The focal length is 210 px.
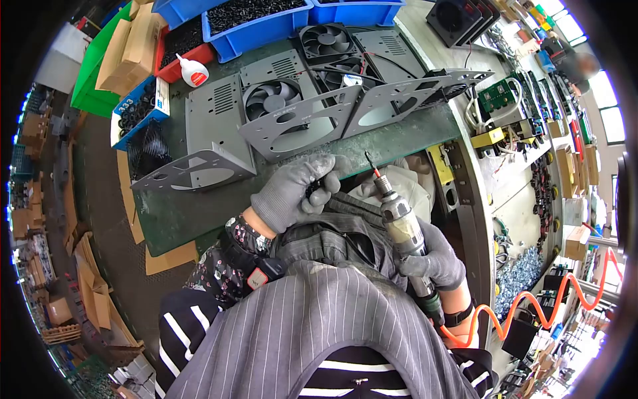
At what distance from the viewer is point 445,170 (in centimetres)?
40.8

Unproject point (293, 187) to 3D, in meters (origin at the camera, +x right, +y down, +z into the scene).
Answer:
(-0.033, -0.022, 0.242)

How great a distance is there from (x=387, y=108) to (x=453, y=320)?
38.9 centimetres

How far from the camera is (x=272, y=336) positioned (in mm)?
161

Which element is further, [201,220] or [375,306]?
[201,220]

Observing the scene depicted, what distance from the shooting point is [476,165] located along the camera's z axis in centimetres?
34.0

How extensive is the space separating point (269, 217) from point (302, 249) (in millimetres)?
133

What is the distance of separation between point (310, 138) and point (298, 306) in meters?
0.238

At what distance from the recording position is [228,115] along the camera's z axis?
29.7 centimetres

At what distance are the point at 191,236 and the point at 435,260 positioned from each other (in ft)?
1.276

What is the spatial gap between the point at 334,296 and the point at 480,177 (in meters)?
0.395

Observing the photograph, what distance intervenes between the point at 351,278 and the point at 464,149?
36.6cm

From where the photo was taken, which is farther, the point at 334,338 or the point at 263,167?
the point at 263,167

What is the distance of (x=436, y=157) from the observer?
40.7cm

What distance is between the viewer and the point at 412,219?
0.771 ft

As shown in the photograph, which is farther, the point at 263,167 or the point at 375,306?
the point at 263,167

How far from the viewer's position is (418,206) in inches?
17.52

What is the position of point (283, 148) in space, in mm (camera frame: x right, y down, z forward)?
(-57, -88, 304)

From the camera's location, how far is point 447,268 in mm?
213

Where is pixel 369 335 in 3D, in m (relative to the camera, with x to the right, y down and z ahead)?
(0.052, 0.137, 0.181)

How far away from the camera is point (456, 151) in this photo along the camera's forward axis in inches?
14.78
